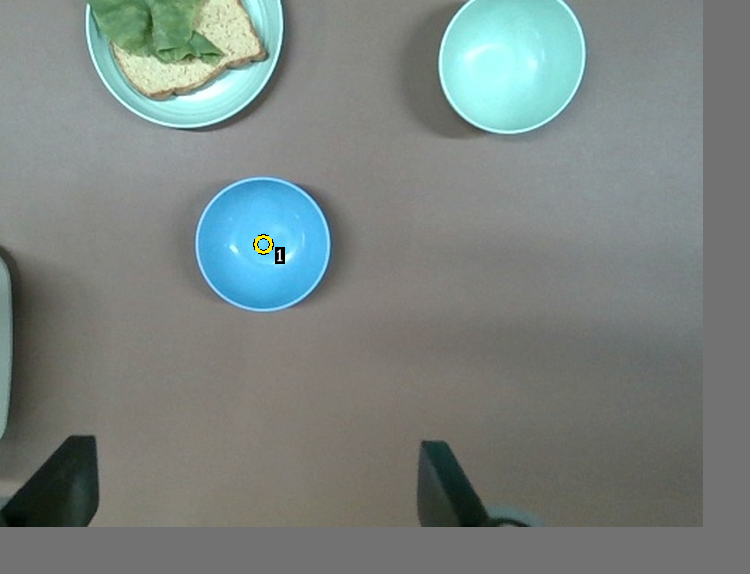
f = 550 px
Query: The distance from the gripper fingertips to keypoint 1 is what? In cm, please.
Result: 43.8
